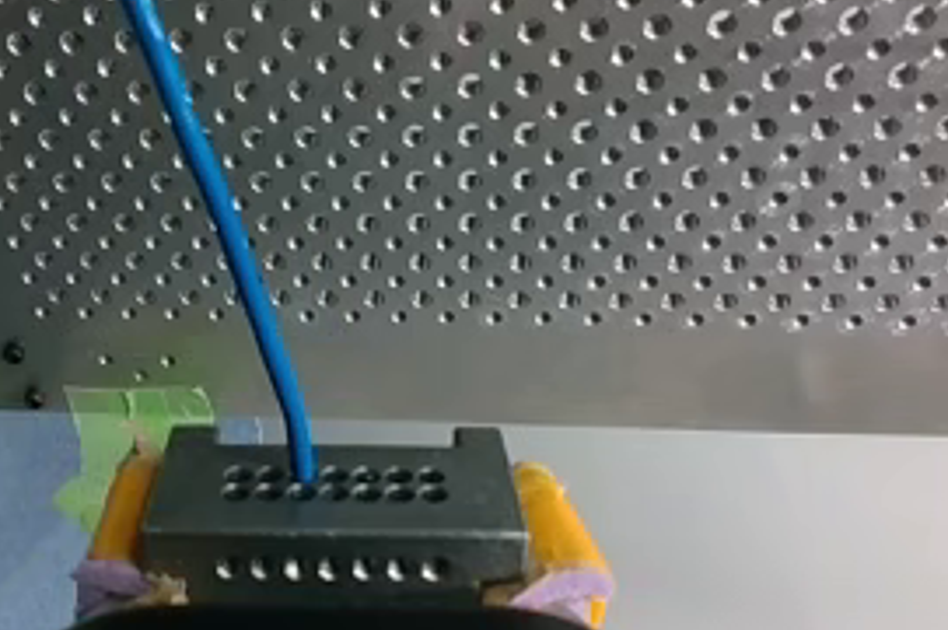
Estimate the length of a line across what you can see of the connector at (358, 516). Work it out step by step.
Actual span ≈ 4.1 cm
Edges: (138, 516), (522, 516)
Span in pixels = 522 - 138 = 384 px
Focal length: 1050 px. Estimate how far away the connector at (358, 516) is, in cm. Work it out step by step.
Distance = focal length × actual span / span in pixels = 1050 × 4.1 / 384 = 11.2 cm
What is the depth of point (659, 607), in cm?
62.3
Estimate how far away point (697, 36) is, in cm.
34.6
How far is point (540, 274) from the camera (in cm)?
42.3
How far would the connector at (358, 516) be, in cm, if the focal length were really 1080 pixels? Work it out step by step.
Distance = focal length × actual span / span in pixels = 1080 × 4.1 / 384 = 11.5 cm
